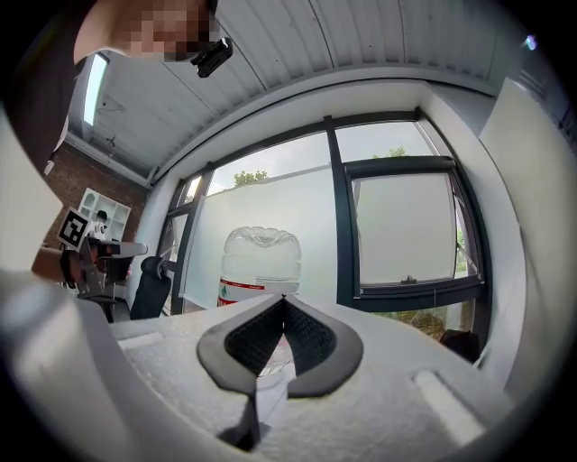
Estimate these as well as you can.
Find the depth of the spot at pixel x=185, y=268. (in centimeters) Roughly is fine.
130

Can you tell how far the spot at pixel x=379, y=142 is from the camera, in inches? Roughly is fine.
35

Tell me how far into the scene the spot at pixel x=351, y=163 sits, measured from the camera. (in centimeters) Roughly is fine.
83

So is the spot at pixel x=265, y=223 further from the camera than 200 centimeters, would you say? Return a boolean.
false

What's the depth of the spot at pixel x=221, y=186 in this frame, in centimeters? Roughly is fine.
149

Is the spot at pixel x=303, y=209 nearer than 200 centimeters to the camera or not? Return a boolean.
true

